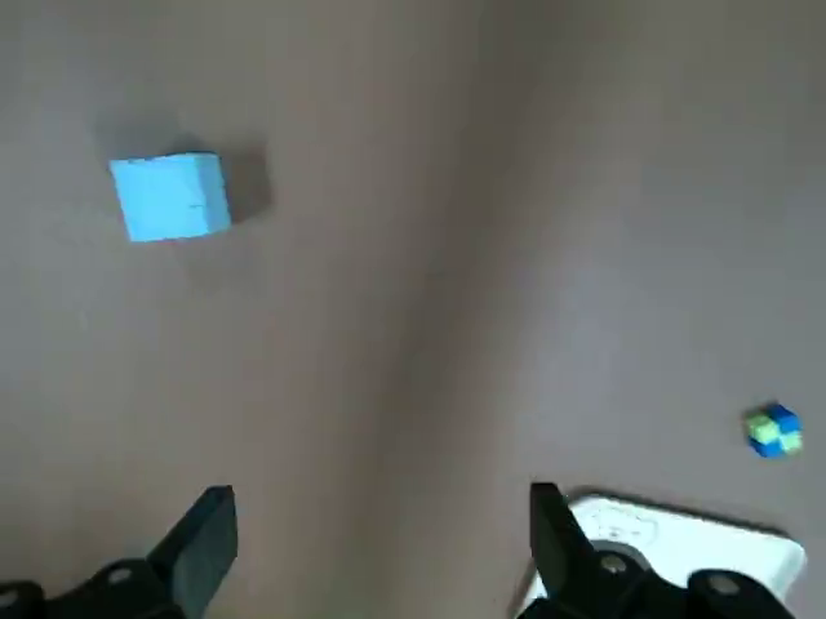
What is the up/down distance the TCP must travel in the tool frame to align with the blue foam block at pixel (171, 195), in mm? up 116
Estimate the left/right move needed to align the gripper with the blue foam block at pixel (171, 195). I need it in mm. left 174
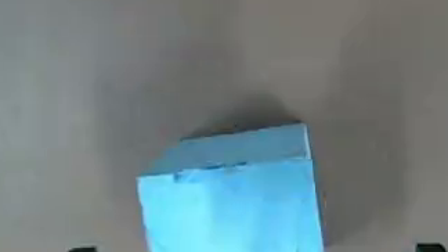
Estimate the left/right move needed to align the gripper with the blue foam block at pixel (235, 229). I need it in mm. left 12
